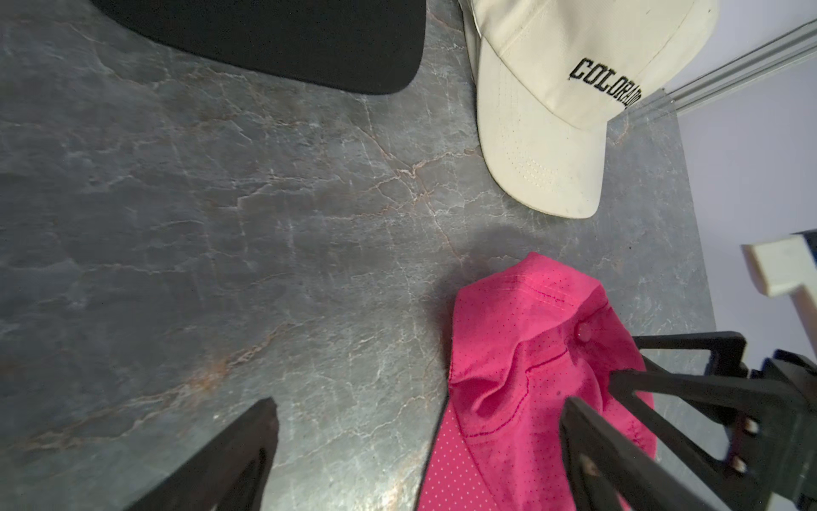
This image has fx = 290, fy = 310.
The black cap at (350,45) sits 17.0 centimetres from the gripper's fingertips.
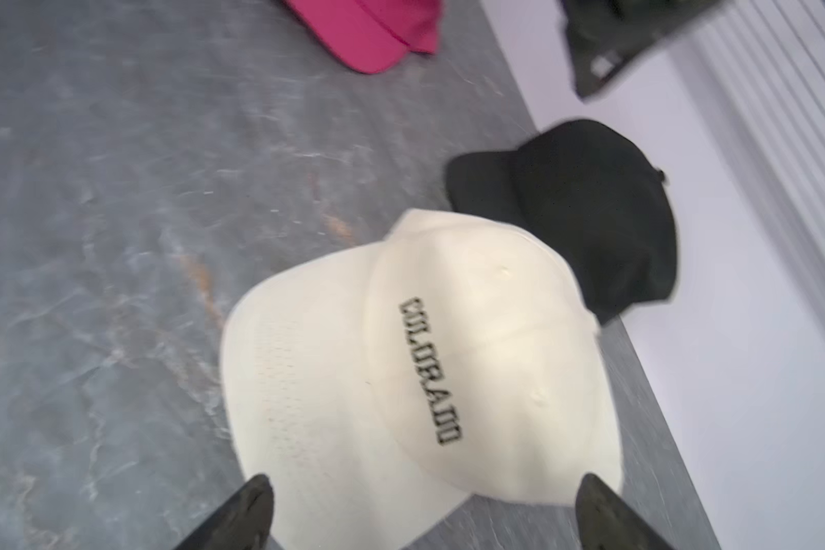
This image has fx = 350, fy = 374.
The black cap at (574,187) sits 30.5 centimetres from the gripper's fingertips.
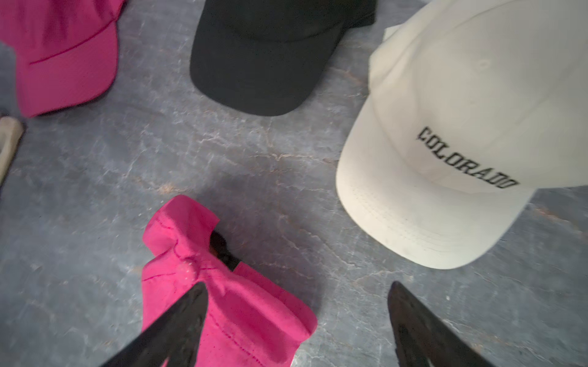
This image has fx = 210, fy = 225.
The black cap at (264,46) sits 23.9 centimetres from the gripper's fingertips.
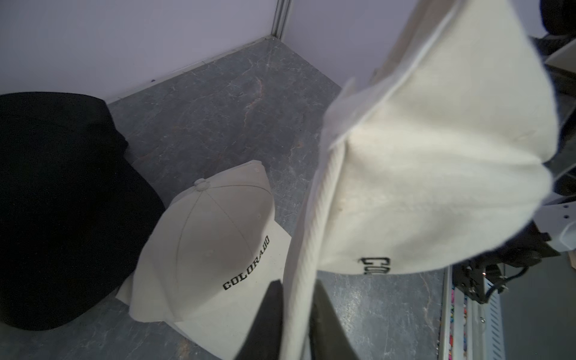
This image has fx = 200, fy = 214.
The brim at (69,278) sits 27.2 centimetres from the gripper's fingertips.
